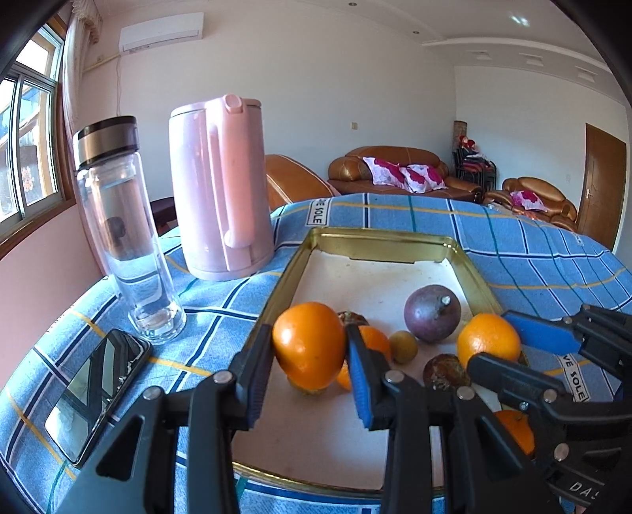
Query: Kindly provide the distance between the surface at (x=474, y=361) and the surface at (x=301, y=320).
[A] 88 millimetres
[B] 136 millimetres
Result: [A] 88 millimetres
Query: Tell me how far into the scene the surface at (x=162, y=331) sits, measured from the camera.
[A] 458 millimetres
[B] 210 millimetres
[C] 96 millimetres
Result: [B] 210 millimetres
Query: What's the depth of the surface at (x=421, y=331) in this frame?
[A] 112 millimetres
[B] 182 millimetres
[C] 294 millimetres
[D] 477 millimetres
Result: [B] 182 millimetres
